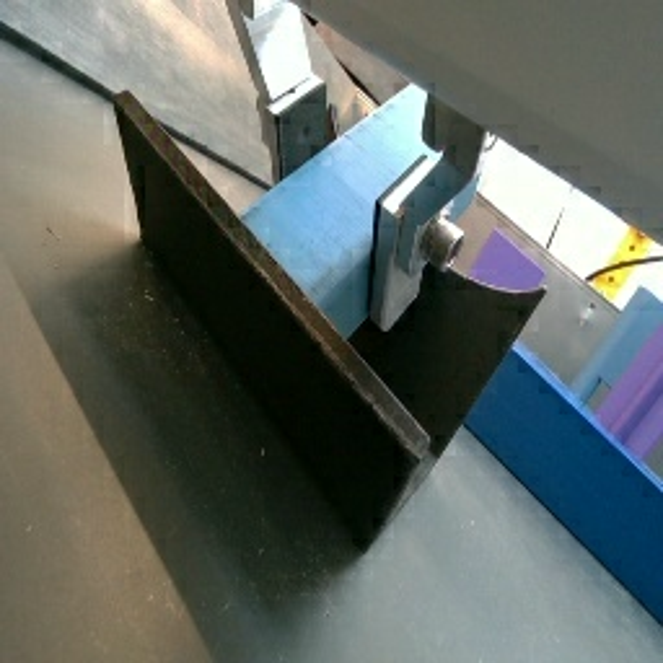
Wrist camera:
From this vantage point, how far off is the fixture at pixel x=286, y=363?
It's roughly 10.4 cm from the lens.
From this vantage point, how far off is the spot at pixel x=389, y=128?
It's roughly 14.4 cm from the lens.
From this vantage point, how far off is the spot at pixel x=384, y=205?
It's roughly 10.7 cm from the lens.
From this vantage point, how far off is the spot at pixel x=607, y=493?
It's roughly 25.1 cm from the lens.
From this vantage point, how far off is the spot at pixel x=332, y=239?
It's roughly 12.0 cm from the lens.
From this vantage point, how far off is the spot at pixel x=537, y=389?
It's roughly 25.8 cm from the lens.
